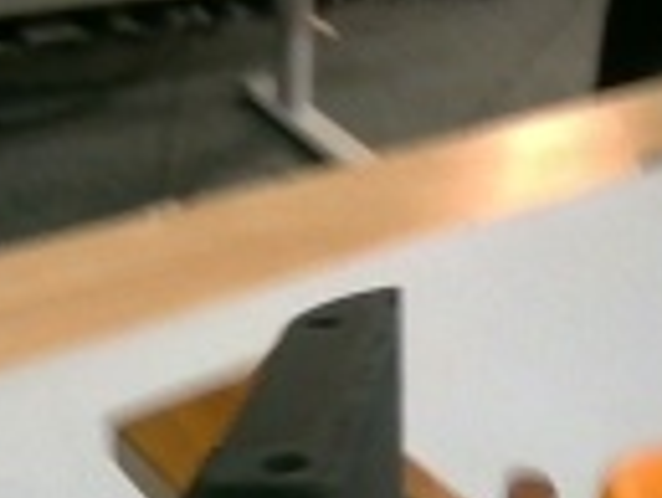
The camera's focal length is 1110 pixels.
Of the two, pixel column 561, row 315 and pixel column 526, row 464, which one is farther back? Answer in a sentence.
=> Pixel column 561, row 315 sits farther back.
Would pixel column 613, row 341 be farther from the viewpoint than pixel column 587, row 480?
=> Yep.
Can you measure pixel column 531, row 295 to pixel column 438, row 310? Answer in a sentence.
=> That's roughly 0.035 m.
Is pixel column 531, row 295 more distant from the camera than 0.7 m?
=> Nope.
